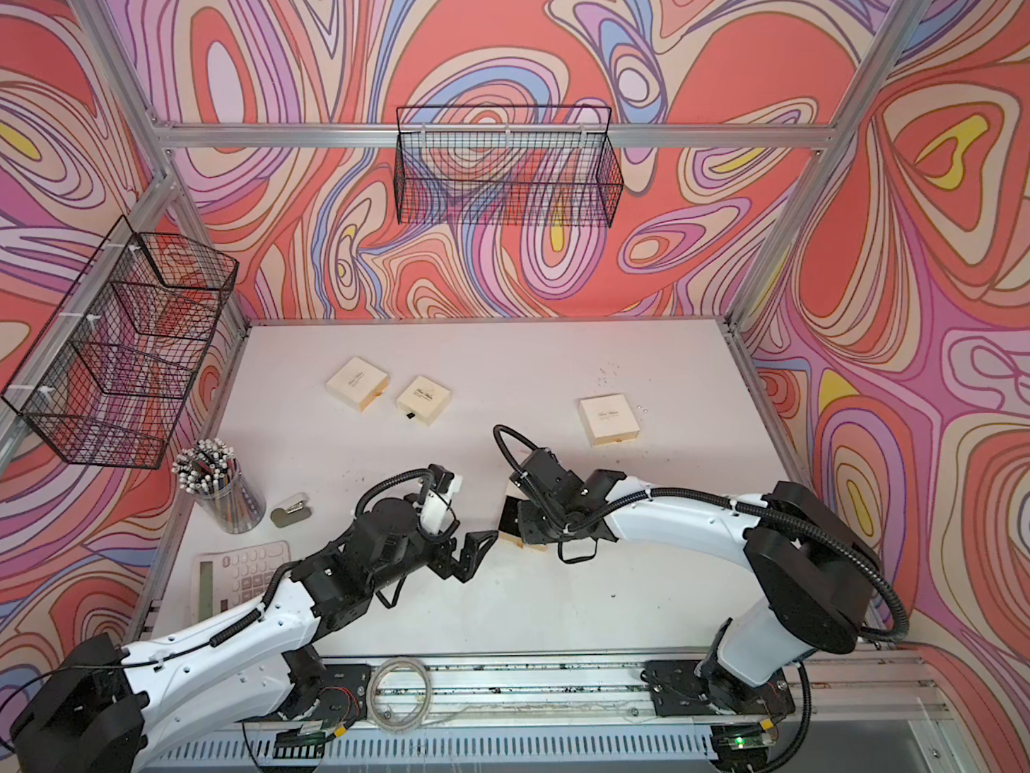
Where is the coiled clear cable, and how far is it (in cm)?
(423, 675), 74.7 cm
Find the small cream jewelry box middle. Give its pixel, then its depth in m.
(423, 399), 1.043 m
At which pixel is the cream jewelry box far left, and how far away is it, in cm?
(359, 382), 106.5 cm
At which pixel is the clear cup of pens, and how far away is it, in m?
(211, 473), 0.776 m
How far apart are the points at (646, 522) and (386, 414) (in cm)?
62.0
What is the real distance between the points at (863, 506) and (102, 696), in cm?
108.2
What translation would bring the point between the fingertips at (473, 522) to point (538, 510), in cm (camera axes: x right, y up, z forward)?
10.0, 1.5, 1.3
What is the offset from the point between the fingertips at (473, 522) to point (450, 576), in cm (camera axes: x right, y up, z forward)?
-3.3, -4.9, -8.7
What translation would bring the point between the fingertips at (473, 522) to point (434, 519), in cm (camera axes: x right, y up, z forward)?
-5.5, 3.1, -9.4
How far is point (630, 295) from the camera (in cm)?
121.8
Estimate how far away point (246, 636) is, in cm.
50.7
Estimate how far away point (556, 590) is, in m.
0.86
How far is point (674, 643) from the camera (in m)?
0.81
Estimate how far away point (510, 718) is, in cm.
73.0
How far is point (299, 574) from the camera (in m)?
0.59
